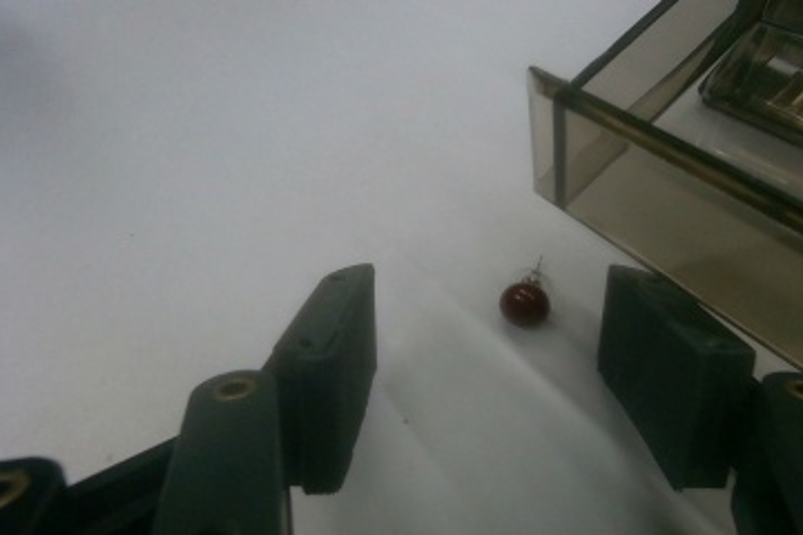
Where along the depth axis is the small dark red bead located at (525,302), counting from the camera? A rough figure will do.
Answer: Maybe 11 centimeters.
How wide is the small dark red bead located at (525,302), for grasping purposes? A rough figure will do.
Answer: roughly 1 centimeter
